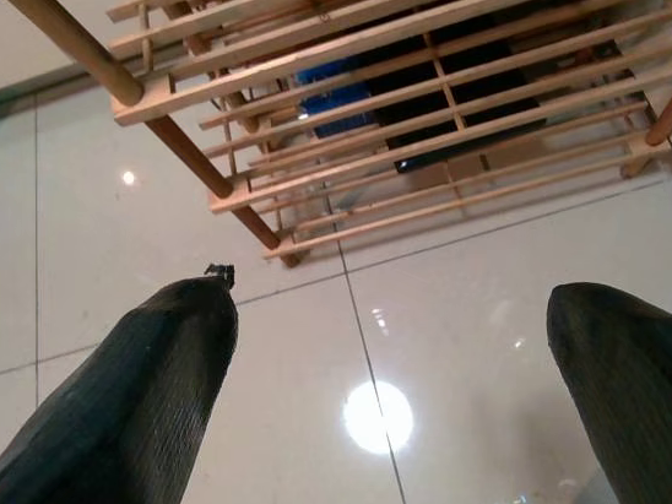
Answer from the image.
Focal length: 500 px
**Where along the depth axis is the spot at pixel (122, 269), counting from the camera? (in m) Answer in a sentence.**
The spot at pixel (122, 269) sits about 0.891 m away.

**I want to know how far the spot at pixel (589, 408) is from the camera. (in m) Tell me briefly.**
Estimated at 0.085 m.

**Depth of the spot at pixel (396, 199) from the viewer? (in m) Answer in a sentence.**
Its depth is about 0.784 m.

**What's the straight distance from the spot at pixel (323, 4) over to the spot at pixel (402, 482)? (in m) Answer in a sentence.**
My estimate is 0.604 m.

